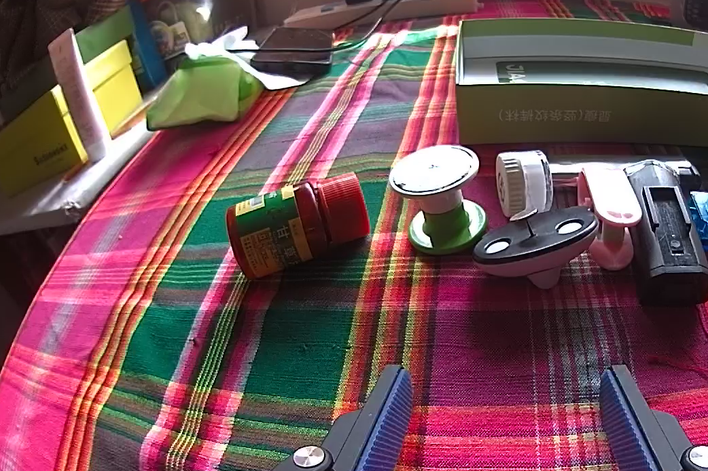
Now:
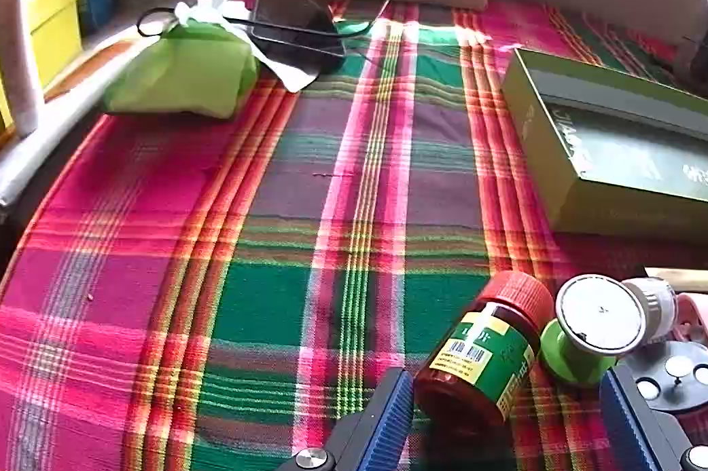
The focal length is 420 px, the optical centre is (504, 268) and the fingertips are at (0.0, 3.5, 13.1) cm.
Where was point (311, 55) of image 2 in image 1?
[303, 67]
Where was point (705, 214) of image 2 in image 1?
[630, 103]
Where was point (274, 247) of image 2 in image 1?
[239, 187]
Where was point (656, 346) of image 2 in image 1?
[533, 217]
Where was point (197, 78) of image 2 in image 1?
[207, 93]
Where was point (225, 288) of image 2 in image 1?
[201, 216]
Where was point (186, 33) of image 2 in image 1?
[195, 63]
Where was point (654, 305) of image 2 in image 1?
[513, 167]
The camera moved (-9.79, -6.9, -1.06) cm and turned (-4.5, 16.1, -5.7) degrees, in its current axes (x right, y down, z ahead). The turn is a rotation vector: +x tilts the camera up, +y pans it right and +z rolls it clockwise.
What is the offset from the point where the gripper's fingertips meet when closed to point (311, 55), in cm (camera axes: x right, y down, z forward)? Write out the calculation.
In image 1: (303, 67)
Lens distortion: too large to triangulate
Depth by eye: about 23.8 cm
Right of the camera: about -13.2 cm
Down from the camera: about -14.5 cm
Offset = (right, down, depth) - fingertips = (-13.2, -14.5, 23.8) - (0.0, 3.5, 13.1) = (-13.2, -18.0, 10.7) cm
Would closing now pinch that exact spot? no
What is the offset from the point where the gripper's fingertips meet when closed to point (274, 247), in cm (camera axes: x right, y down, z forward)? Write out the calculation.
In image 1: (239, 187)
Lens distortion: too large to triangulate
Depth by eye: about 15.9 cm
Right of the camera: about -9.7 cm
Down from the camera: about -0.9 cm
Offset = (right, down, depth) - fingertips = (-9.7, -0.9, 15.9) - (0.0, 3.5, 13.1) = (-9.7, -4.4, 2.8) cm
Would closing now pinch that exact spot? no
